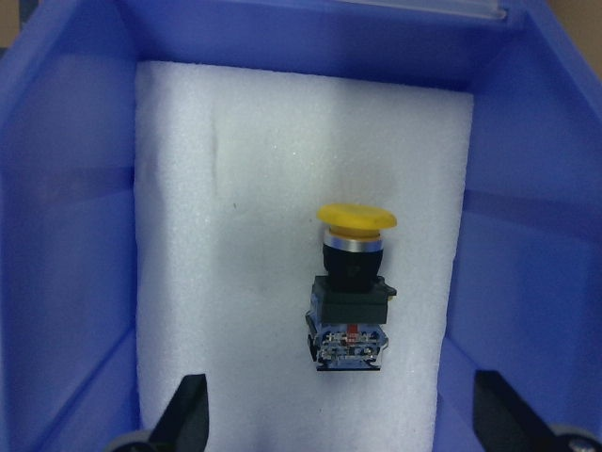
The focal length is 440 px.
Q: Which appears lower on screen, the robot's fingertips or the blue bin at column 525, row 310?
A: In the photo, the robot's fingertips appear lower than the blue bin at column 525, row 310.
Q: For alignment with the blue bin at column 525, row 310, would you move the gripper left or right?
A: Right for the blue bin at column 525, row 310.
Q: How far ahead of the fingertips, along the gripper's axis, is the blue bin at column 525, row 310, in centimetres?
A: About 2.2 centimetres, forward only.
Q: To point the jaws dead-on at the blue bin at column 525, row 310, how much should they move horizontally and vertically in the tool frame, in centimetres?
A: You'd move 7.9 centimetres to the right and 2.1 centimetres up.
